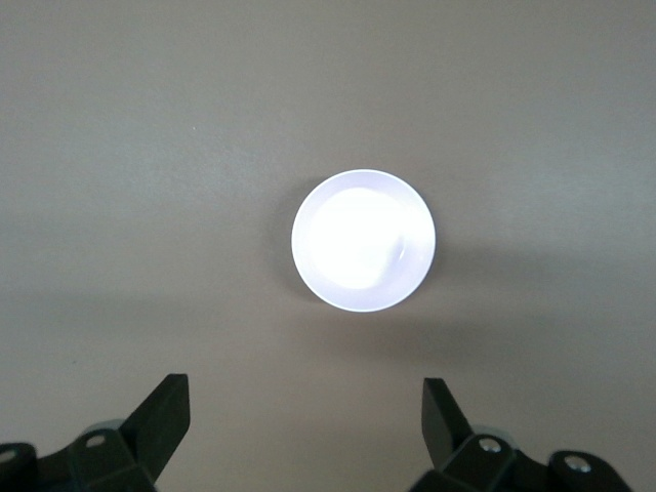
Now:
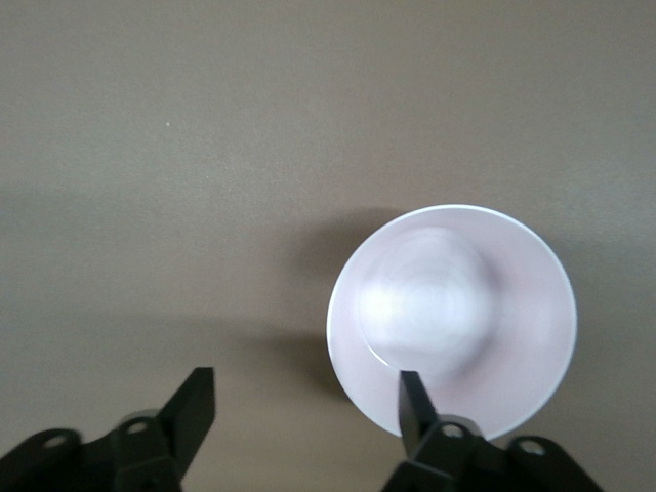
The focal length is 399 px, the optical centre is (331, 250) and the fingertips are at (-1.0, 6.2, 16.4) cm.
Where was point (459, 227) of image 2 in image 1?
[368, 185]
